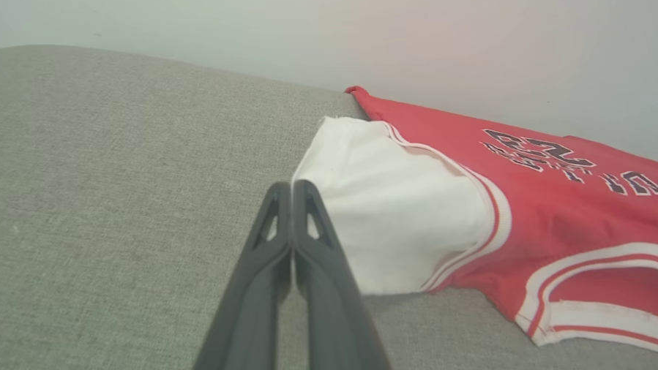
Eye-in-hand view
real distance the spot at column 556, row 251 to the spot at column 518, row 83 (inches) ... 17.4
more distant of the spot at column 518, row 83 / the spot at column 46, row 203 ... spot at column 518, row 83
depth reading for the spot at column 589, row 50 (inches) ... 21.7
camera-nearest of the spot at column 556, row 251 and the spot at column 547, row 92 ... spot at column 556, row 251
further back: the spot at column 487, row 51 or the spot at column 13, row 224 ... spot at column 487, row 51
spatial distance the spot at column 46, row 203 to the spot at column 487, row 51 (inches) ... 23.0
